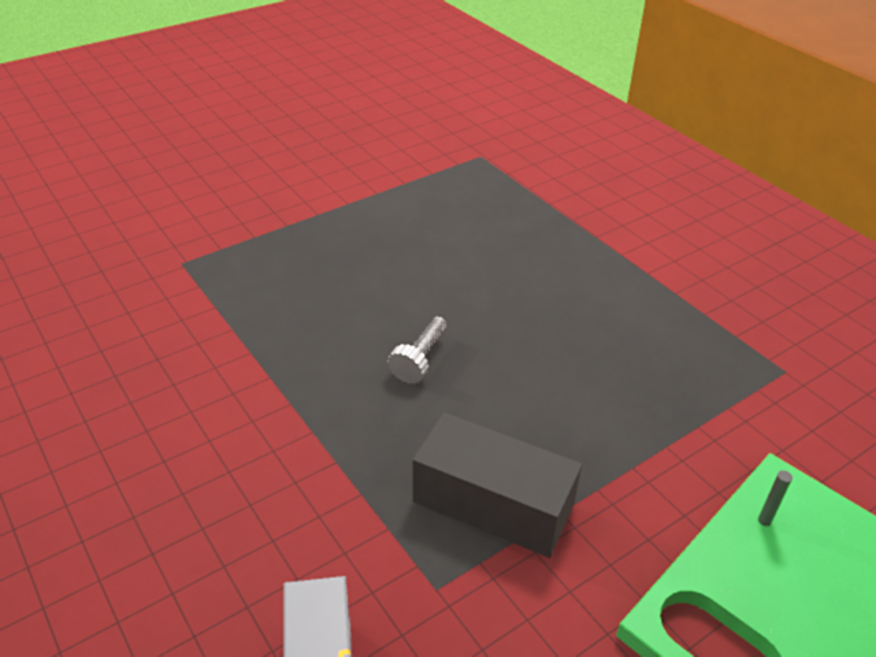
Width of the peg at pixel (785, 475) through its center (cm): 0.6
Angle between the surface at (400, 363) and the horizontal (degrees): 90
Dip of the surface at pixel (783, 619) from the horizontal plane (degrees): 0
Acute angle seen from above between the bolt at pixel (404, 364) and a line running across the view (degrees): 63
